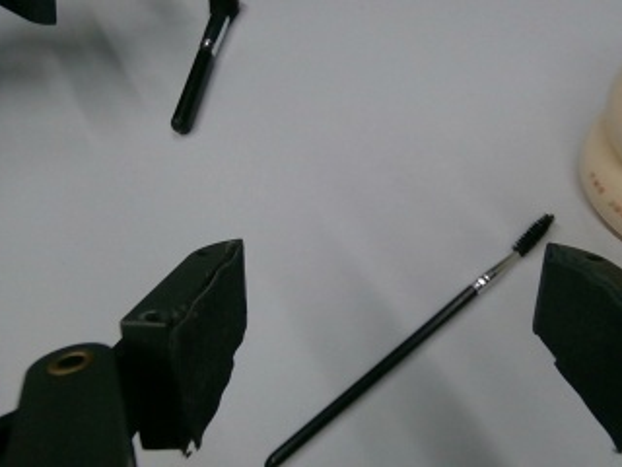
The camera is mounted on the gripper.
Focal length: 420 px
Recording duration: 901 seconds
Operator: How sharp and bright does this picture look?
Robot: It looks somewhat soft and grainy, with dim, greyish lighting.
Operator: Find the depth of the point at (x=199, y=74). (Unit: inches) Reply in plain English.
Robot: It's 11.8 inches away.
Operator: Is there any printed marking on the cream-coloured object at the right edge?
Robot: Yes, small reddish marks.
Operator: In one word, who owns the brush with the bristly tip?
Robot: Unknown
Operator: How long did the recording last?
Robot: The recording lasted 901 seconds.
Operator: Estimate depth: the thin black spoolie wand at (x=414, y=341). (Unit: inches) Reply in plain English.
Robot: Around 7.1 inches.
